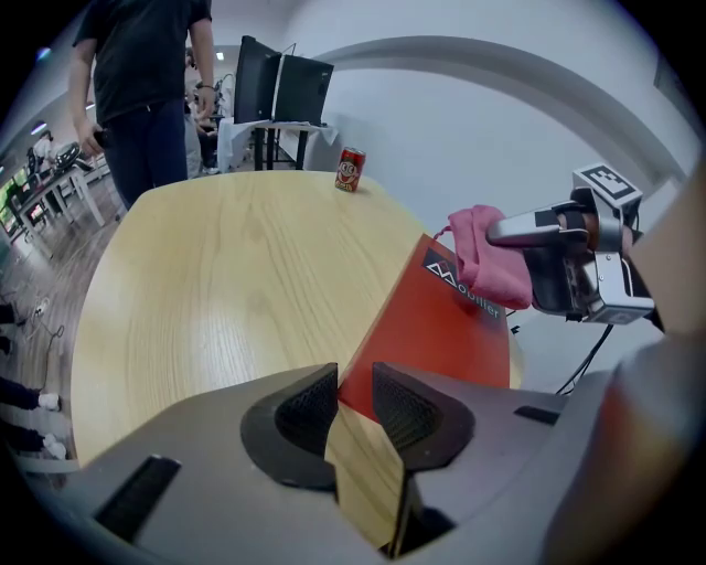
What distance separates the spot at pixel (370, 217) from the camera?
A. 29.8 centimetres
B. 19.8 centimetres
A. 29.8 centimetres
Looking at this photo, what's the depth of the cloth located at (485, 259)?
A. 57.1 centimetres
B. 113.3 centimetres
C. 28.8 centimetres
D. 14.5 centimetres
D. 14.5 centimetres
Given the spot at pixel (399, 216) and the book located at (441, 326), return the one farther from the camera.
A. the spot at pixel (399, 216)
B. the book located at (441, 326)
A. the spot at pixel (399, 216)
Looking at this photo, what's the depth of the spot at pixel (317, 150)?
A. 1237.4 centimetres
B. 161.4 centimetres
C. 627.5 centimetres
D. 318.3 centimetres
B. 161.4 centimetres
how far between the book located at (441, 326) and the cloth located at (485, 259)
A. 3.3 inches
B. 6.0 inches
A. 3.3 inches
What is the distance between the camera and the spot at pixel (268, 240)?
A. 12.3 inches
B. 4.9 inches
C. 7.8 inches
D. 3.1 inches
C. 7.8 inches
